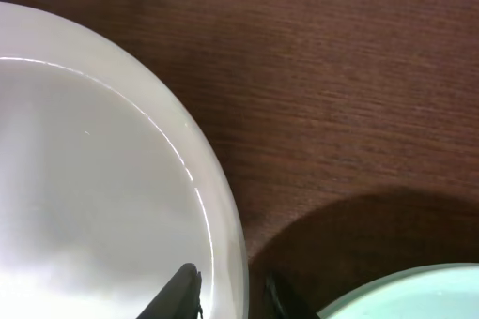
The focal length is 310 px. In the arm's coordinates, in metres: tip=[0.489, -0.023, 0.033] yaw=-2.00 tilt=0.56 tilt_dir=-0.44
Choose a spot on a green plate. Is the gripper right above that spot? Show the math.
Green plate: pixel (439, 300)
Spot straight below the gripper: (227, 260)
Gap right in the image ≈ 0.085 m
Gap up in the image ≈ -0.015 m
Image right, in the arm's axes = (cos(yaw), sin(yaw)) = (cos(-2.00), sin(-2.00)) = (-0.416, -0.909)
Image up, in the arm's axes = (-sin(yaw), cos(yaw)) = (0.909, -0.416)
Move = gap right · image right + gap up · image up = 0.085 · (-0.416, -0.909) + (-0.015) · (0.909, -0.416) = (-0.049, -0.071) m
New position = tip + move = (0.489, -0.023) + (-0.049, -0.071) = (0.440, -0.094) m
Distance to move = √((-0.049)² + (-0.071)²) = 0.086 m
Lined up (within 0.02 m)? 0.086 ≥ 0.02, so no
